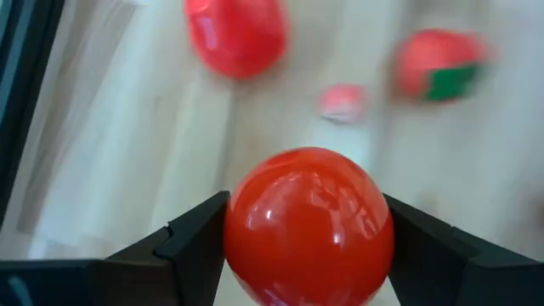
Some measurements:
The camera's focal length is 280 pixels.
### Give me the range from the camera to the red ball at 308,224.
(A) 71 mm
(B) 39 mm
A

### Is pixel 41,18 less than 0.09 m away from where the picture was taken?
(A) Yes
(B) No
B

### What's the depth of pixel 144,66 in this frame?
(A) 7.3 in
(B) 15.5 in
A

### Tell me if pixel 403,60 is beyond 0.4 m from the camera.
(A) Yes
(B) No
B

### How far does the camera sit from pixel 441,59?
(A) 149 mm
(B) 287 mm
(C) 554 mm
A

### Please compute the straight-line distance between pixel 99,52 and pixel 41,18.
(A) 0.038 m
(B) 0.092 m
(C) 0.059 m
A

